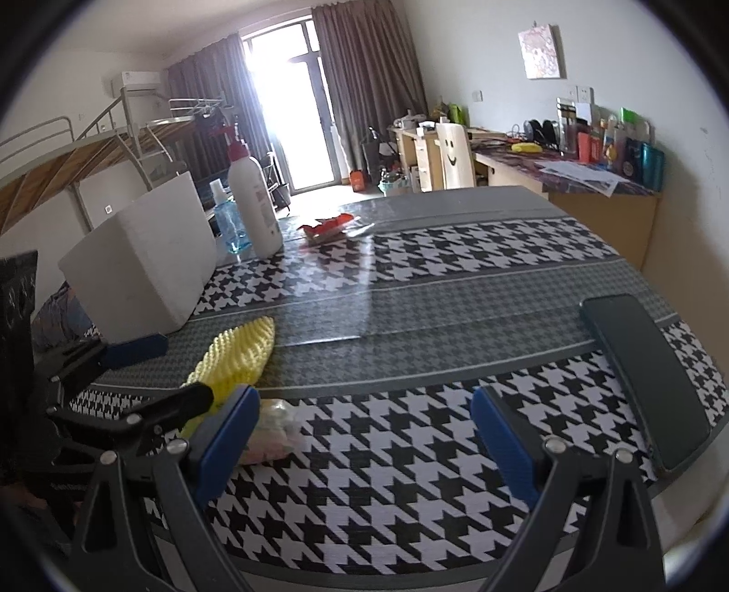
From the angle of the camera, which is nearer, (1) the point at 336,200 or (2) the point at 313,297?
(2) the point at 313,297

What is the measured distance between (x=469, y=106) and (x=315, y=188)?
96.41 inches

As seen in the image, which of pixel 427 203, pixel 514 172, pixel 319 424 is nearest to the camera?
pixel 319 424

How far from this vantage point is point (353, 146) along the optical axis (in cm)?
308.6

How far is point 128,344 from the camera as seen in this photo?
5.71 inches

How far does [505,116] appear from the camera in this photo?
126.6cm

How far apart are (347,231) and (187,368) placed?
273 mm

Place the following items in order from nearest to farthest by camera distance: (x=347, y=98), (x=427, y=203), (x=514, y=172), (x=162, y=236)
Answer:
(x=162, y=236) → (x=427, y=203) → (x=514, y=172) → (x=347, y=98)

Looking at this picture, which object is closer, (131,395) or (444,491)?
(444,491)

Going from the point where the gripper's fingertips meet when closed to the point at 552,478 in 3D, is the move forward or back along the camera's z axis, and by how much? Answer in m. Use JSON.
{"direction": "back", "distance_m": 0.079}

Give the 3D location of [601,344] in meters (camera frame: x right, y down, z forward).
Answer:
(0.176, 0.026, 0.151)

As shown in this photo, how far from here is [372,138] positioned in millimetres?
2773

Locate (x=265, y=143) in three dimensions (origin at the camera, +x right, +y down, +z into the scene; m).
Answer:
(-1.285, -2.155, 2.974)

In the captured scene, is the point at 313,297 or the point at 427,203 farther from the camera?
the point at 427,203

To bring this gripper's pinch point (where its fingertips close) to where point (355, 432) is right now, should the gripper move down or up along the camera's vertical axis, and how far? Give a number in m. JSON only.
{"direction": "down", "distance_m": 0.037}

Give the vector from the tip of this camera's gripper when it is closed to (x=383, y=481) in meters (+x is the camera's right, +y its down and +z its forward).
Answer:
(0.009, 0.055, 0.000)

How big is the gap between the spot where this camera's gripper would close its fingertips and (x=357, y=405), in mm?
49

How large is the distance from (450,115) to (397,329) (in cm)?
274.6

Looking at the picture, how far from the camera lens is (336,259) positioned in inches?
12.86

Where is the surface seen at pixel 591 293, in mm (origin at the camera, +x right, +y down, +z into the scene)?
(215, -16, 200)

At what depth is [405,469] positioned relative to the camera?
0.132 m

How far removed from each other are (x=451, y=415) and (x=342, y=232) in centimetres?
30.1

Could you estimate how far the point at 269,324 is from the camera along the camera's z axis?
23.0 cm

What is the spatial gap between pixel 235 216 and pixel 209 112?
9.495 feet

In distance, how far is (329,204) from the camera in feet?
9.585

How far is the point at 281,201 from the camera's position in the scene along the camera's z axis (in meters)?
3.090

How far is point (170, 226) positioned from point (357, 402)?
29.9 centimetres
